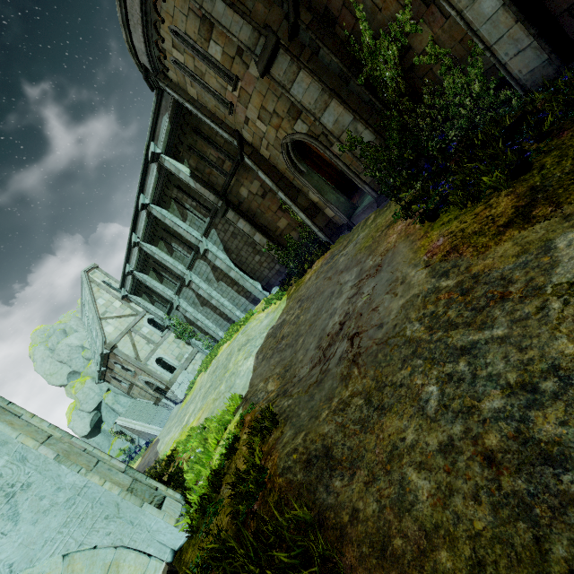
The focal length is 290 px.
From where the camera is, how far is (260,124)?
10188 mm

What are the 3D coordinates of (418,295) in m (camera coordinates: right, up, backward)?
(1.97, -0.13, -4.30)

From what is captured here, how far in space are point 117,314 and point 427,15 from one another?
87.7 ft

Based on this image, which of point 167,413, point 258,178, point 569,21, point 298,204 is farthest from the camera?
point 167,413

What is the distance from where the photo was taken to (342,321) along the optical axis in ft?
20.2

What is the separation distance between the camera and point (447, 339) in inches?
128

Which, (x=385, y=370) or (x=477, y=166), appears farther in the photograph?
(x=477, y=166)

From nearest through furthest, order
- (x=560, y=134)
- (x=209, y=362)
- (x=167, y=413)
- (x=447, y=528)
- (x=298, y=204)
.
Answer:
(x=447, y=528), (x=560, y=134), (x=298, y=204), (x=209, y=362), (x=167, y=413)

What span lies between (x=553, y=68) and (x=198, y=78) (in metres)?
9.87

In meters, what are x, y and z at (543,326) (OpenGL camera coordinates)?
(2.17, -0.34, -2.44)

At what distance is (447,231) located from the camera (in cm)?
474

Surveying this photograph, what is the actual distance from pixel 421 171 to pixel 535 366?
536cm

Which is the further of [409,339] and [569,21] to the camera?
[569,21]

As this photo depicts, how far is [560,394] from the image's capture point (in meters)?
2.09

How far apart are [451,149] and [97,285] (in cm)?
2761

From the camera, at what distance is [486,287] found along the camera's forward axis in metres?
3.24

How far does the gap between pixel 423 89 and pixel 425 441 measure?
791 cm

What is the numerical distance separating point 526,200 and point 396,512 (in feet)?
12.5

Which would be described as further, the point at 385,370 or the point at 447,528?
the point at 385,370

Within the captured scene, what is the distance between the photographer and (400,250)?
5.86 meters

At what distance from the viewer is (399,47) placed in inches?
261

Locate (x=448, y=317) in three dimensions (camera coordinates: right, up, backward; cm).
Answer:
(195, -37, -345)

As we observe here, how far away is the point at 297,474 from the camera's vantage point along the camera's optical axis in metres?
3.61
